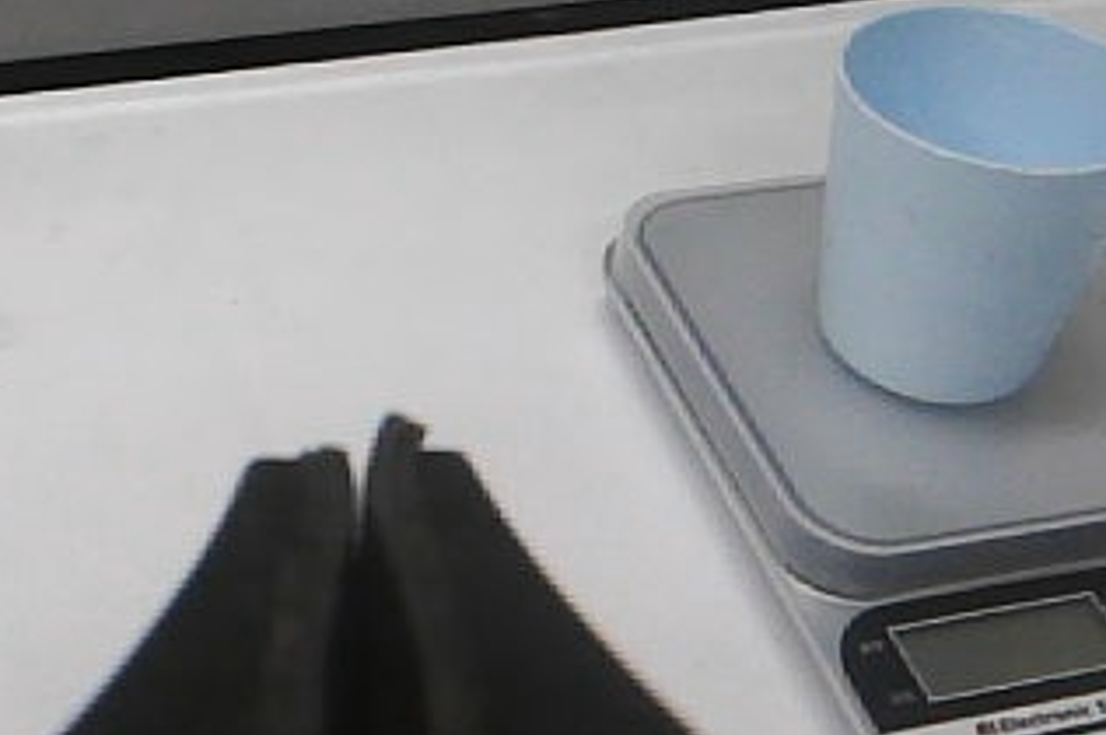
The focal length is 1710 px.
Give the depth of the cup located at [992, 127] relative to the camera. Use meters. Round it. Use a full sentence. The depth of the cup located at [992, 127] is 0.45m.
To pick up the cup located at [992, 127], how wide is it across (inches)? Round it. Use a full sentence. The real-world width of the cup located at [992, 127] is close to 3in.
